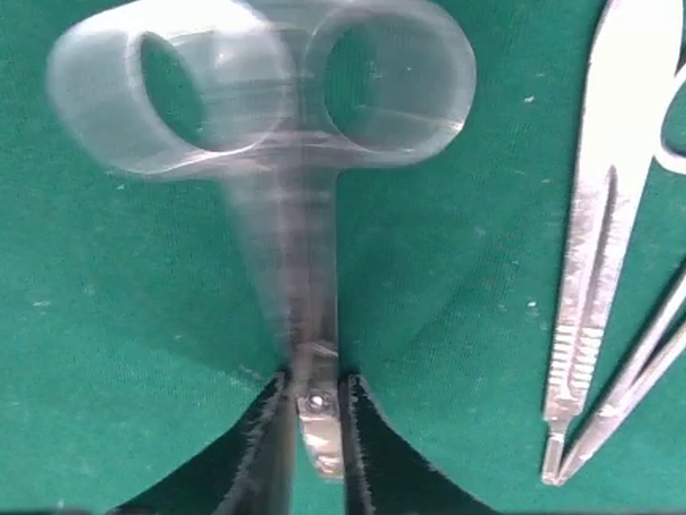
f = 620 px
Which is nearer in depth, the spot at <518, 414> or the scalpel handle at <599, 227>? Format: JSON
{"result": "scalpel handle at <599, 227>"}

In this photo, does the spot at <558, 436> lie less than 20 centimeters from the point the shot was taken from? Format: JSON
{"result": true}

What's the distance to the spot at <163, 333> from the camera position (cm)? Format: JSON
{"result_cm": 13.6}

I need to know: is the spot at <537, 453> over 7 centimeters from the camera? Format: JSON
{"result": true}

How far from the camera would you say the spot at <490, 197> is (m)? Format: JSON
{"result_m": 0.112}

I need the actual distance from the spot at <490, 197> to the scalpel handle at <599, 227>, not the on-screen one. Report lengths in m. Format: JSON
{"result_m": 0.022}

